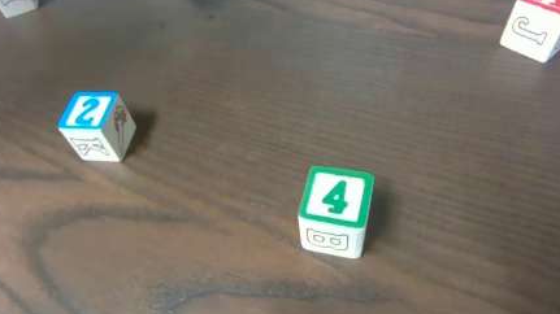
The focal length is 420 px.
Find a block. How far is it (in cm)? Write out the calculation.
Position in the image: (335, 203)
Edges: (326, 254), (342, 168)
Size in pixels = sqrt((342 - 326)^2 + (254 - 168)^2) = 87 px
Real size: about 4.2 cm
Distance = focal length * real size / size in pixels = 420 * 4.2 / 87 = 20.3 cm
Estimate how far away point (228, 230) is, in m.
0.223
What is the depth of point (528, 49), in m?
0.247
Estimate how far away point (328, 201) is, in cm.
18.8
